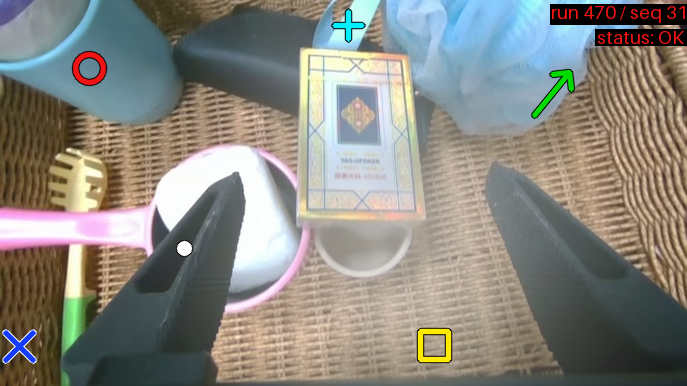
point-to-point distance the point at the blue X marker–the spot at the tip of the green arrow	342 mm
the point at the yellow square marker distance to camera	216 mm
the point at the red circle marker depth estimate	183 mm
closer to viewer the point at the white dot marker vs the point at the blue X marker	the point at the white dot marker
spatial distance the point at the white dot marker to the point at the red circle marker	156 mm
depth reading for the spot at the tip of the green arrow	177 mm
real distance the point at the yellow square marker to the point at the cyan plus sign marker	199 mm
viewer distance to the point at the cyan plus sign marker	194 mm
